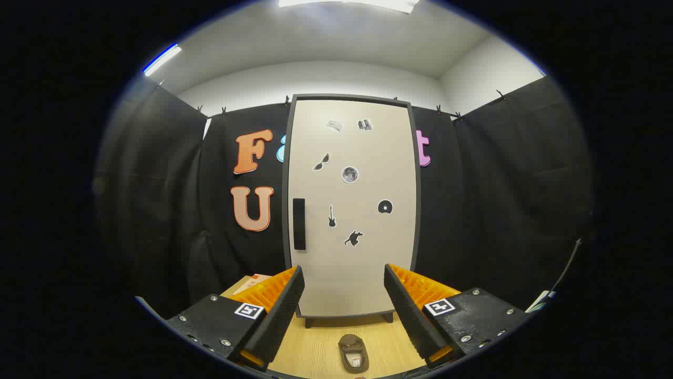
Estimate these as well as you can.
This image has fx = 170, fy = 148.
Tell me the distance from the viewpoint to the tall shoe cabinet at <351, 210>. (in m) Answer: approximately 0.456 meters
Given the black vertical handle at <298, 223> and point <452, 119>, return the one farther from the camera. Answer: point <452, 119>
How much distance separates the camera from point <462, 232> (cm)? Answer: approximately 105.4 centimeters
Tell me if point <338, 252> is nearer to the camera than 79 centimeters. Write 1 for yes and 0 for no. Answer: 1
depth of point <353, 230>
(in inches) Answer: approximately 17.9 inches
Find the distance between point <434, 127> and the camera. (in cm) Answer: approximately 109.9 centimeters
